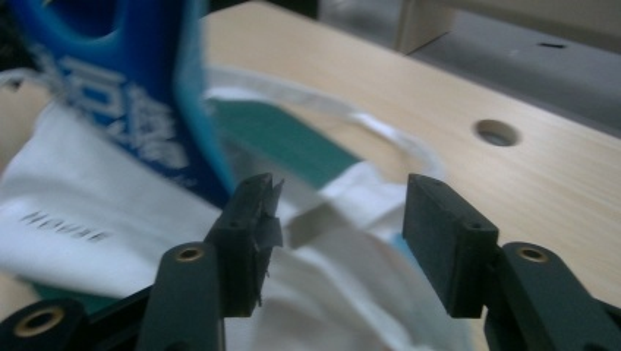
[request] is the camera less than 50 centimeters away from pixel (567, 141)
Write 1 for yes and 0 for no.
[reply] 1
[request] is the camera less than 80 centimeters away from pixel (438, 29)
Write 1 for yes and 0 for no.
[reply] 0
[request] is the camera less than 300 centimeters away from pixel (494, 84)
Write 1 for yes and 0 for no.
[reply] 1
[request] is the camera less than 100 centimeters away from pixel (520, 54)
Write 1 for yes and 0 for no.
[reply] 0
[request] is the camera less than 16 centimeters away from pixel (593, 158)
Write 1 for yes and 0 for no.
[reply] 0
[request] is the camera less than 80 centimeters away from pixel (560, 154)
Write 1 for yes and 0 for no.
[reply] 1
